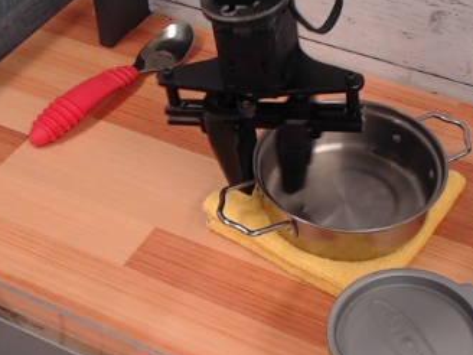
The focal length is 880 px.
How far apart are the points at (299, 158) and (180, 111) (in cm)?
6.5
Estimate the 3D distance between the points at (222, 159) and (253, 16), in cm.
9.0
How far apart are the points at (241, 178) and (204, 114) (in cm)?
4.3
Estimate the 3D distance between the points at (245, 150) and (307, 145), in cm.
4.4
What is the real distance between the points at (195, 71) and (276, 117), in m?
0.05
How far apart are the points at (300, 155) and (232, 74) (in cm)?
5.3
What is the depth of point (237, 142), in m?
0.44
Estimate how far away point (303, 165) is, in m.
0.44
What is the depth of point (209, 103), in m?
0.43
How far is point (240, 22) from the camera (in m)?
0.38
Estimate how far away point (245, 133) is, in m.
0.46
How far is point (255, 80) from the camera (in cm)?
41.2
